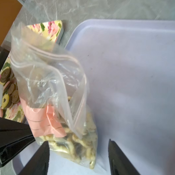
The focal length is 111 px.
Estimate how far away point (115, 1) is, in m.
0.226
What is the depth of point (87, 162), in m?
0.132
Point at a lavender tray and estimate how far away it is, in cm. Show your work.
Location: (146, 73)
Edge pixels: (99, 165), (159, 20)
Apparent size = √((159 - 99)² + (165 - 20)²) = 157 px
Actual size ≈ 20.1 cm
Distance from the camera = focal length × actual size / apparent size = 111 × 20.1 / 157 = 14.2 cm
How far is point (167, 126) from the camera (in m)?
0.122
